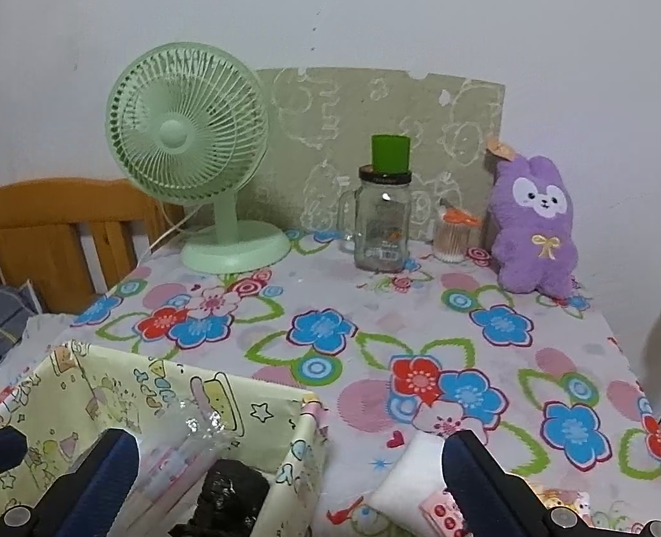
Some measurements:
<question>How far from the camera would you say the spot at [457, 80] is? Measure in m. A rough figure will do. Digits only.</question>
<answer>0.54</answer>
<question>How far from the camera would you say the purple plush at pixel [535, 226] is? Measure in m. A rough figure will do. Digits only.</question>
<answer>0.49</answer>
<question>How far from the camera would you say the bin at pixel [293, 462] is? Measure in m. A rough figure will do. Digits only.</question>
<answer>0.17</answer>
